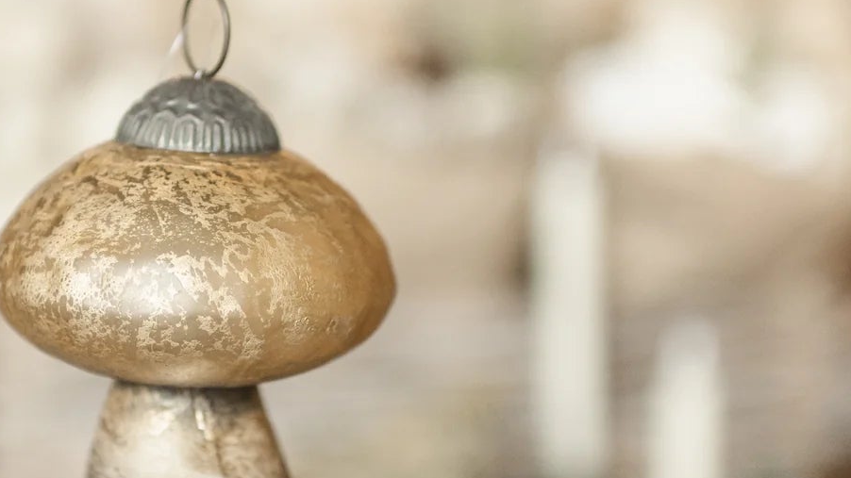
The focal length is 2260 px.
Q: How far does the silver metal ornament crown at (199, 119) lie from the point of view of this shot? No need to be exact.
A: The depth is 43 cm.
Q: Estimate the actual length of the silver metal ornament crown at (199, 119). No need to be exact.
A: Somewhere around 3 cm.
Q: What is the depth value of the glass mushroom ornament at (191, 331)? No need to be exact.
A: Roughly 41 cm from the viewpoint.
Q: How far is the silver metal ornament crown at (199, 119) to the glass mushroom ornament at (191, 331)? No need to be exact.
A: It comes to 4 cm.
